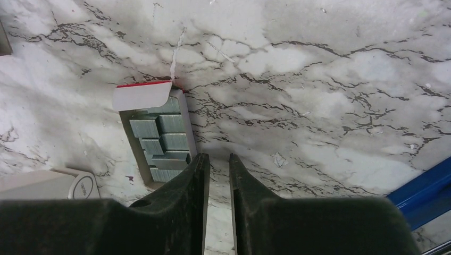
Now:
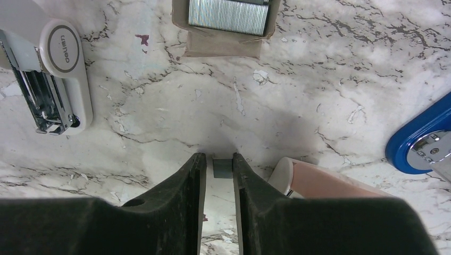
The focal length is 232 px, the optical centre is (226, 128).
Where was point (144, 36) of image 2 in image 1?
[130, 177]
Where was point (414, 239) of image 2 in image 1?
on the gripper
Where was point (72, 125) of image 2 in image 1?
hidden
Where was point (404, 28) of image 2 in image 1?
[297, 185]
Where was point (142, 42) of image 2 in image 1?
[130, 179]
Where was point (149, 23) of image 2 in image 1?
[132, 171]
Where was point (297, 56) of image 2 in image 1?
[227, 194]
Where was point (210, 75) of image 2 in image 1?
hidden
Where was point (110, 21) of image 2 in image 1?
[110, 168]
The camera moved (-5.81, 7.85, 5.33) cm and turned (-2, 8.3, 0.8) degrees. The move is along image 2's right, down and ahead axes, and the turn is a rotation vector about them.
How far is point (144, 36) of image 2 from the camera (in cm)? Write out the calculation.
Same point in image 1: (130, 177)
Lens distortion: small
Without the rotation = (130, 177) rotated by (2, -8.3, -0.8) degrees = (89, 174)
Parallax in y = 174 − 36 = 138 px
Pixels from centre = 174 − 128 = 46 px
Depth = (focal length × move down − pixels from centre × move ahead) ÷ parallax = (232 × 7.85 − 46 × 5.33) ÷ 138 = (1821.2 − 245.18) ÷ 138 = 1576.02 ÷ 138 = 11.4 cm
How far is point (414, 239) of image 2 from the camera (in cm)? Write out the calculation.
Same point in image 1: it moves with the camera, so can't triangulate
Depth by eye ≈ 3.0 cm
